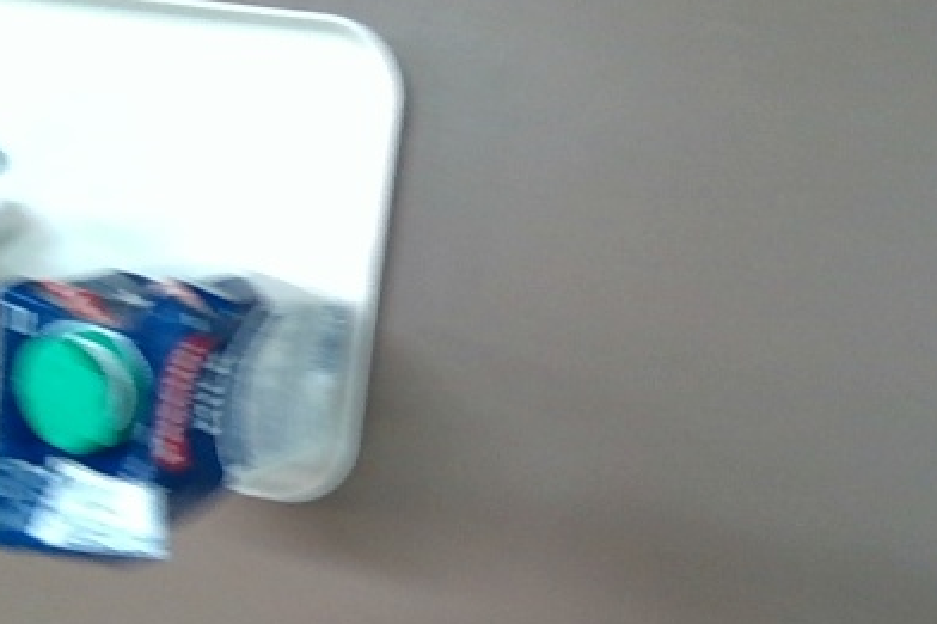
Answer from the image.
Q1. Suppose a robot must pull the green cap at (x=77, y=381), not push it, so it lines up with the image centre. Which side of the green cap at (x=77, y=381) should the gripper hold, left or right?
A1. right

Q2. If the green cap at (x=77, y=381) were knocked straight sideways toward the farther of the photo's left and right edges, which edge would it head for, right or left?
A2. right

